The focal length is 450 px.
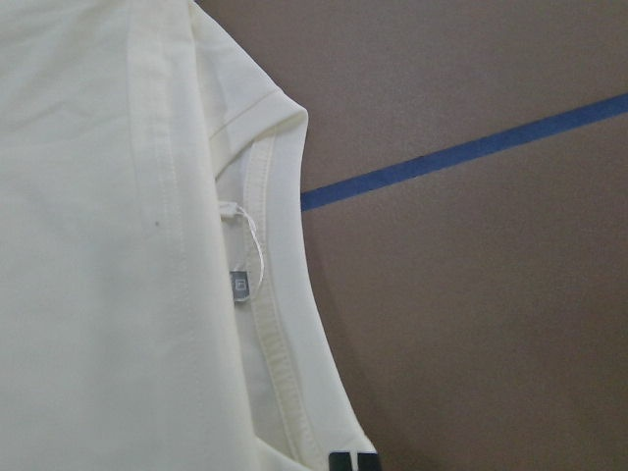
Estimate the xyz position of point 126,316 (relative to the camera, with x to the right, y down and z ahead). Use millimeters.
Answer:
(-86, 38, 207)

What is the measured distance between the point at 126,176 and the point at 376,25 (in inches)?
6.50

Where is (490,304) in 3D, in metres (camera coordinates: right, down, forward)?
(0.074, 0.030, 0.193)

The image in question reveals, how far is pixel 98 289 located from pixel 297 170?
0.111 m

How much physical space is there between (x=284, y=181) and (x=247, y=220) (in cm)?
2.7

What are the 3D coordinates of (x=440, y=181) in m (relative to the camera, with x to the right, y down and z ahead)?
(0.060, -0.026, 0.220)

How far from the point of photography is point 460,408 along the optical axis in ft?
0.584

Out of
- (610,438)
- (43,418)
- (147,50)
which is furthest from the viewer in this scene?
(147,50)

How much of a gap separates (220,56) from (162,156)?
0.071 metres

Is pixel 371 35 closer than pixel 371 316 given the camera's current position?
No

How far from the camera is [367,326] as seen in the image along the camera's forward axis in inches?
7.67

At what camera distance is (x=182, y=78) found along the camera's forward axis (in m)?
0.254

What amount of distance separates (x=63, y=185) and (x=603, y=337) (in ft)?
0.871

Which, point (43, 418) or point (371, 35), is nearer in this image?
point (43, 418)

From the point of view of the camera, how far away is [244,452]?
0.553 feet

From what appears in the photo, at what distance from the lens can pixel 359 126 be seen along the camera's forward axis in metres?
0.238

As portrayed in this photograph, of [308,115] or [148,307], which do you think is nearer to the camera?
[148,307]

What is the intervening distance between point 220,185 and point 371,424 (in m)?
0.132

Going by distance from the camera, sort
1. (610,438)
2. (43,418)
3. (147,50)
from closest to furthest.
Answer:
1. (610,438)
2. (43,418)
3. (147,50)

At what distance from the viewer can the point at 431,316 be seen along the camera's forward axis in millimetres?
194

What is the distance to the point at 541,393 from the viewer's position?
177 mm

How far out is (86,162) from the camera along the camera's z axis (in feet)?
0.802

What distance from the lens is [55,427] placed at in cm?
19.1
